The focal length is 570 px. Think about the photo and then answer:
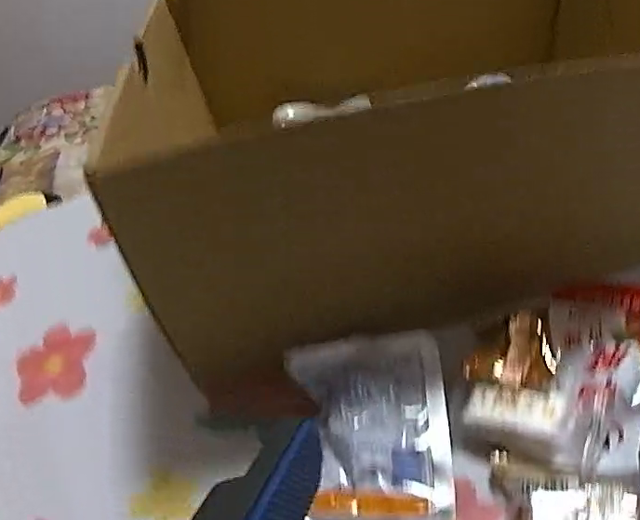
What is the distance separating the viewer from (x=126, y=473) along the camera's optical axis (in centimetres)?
23.3

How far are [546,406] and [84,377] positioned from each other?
0.741 ft

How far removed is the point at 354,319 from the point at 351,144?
0.085 m

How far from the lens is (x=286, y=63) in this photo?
392 mm

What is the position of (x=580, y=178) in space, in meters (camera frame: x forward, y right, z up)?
(0.206, 0.101, 0.033)

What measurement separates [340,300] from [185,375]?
0.092 m

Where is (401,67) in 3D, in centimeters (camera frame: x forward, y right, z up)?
(40.6, 5.5, 14.3)

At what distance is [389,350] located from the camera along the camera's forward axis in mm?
233

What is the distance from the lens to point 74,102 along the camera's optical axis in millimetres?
1234

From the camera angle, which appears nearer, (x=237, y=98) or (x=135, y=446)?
(x=135, y=446)

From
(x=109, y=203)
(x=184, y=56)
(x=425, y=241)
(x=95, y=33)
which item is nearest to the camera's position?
(x=109, y=203)

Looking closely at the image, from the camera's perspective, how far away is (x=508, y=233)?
0.220 meters

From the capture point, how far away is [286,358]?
0.236 m

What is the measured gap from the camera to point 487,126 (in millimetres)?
182

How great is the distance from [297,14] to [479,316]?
0.245 meters

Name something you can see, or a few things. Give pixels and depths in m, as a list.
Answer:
- open brown cardboard box [450, 198]: 0.202 m

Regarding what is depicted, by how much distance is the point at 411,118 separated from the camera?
0.175m

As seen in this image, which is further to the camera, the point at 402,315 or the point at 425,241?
the point at 402,315
